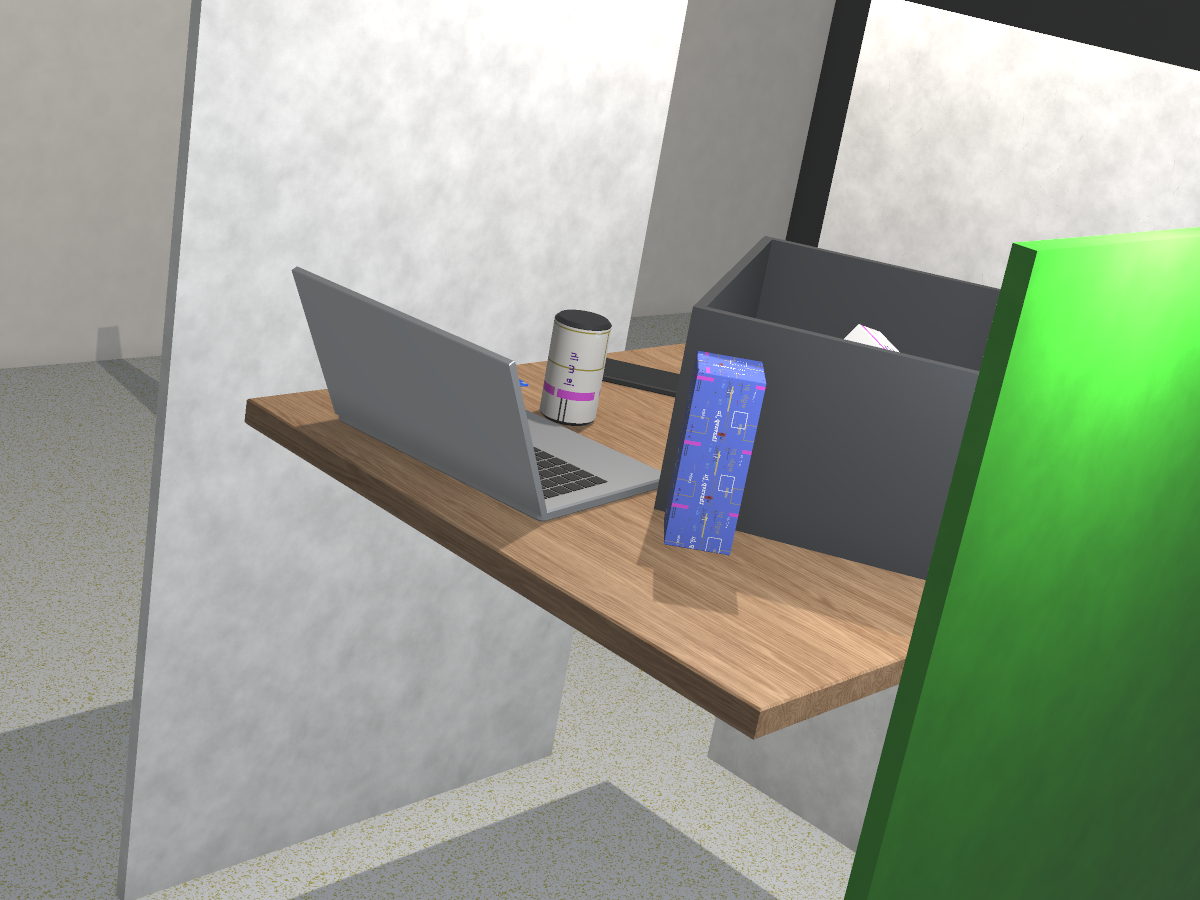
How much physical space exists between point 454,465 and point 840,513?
0.394 meters

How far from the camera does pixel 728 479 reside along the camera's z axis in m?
1.670

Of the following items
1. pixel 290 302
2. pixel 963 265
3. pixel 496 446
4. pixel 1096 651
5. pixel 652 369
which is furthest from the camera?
pixel 963 265

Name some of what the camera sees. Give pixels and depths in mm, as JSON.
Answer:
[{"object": "box", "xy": [714, 452], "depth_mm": 1661}, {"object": "can", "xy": [575, 367], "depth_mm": 1949}]

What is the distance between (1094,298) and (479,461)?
68.0 cm

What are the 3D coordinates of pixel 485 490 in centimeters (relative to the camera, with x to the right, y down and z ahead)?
(-11.6, 4.1, 173.7)

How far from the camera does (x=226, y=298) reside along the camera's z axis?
1.990 meters

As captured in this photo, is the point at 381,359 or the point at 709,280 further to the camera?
the point at 709,280

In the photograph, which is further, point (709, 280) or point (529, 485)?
point (709, 280)

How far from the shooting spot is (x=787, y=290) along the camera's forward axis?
6.802 feet

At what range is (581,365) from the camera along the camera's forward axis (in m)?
1.949

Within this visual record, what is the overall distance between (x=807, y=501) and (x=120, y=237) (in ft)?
8.886

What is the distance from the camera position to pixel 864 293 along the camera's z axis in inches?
80.68

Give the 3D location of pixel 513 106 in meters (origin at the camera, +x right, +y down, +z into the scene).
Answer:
(-0.110, -0.438, 2.192)

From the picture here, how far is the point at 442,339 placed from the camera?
162.3 centimetres

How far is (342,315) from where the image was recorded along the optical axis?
5.667 feet

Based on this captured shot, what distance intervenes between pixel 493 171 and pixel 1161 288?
1.086m

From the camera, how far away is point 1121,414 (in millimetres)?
1342
